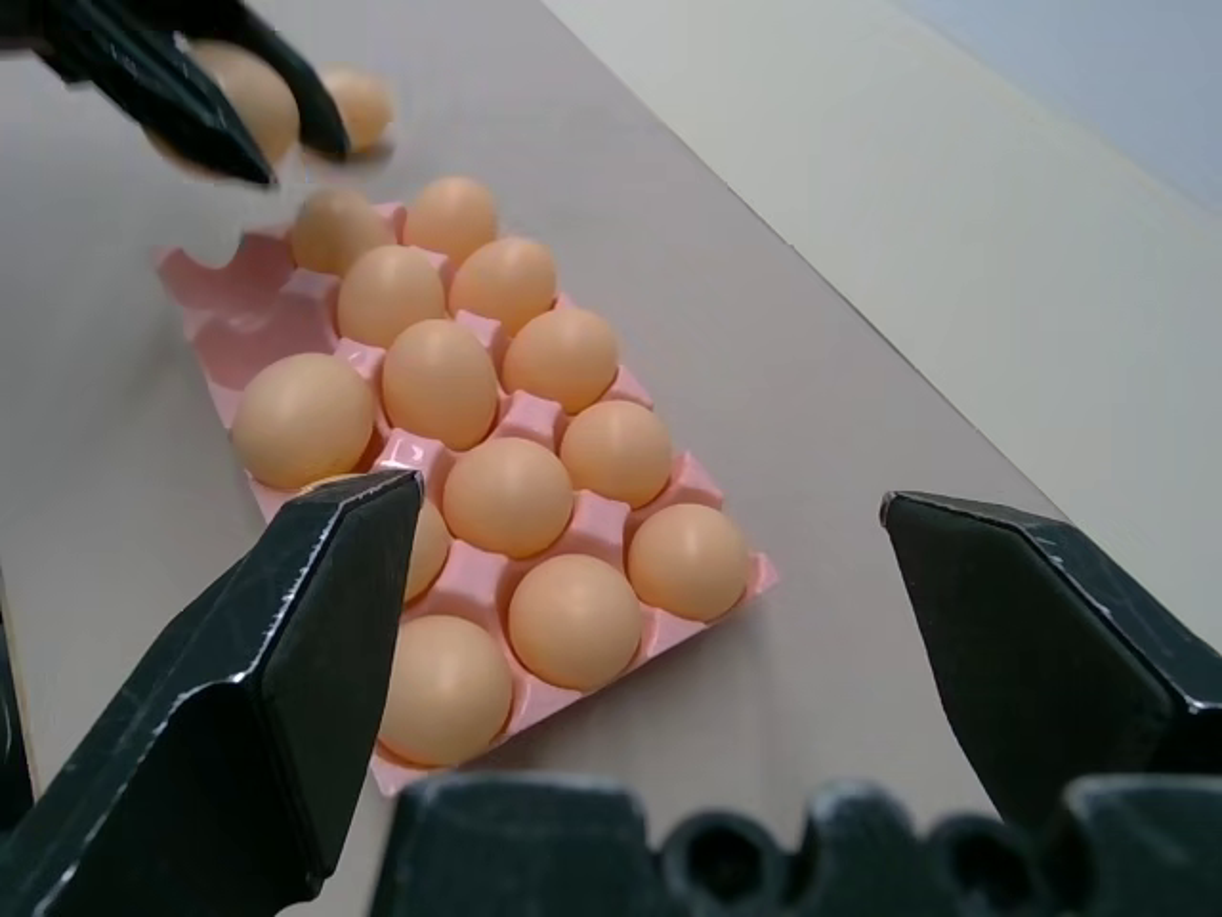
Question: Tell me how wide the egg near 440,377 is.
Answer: 1.6 inches

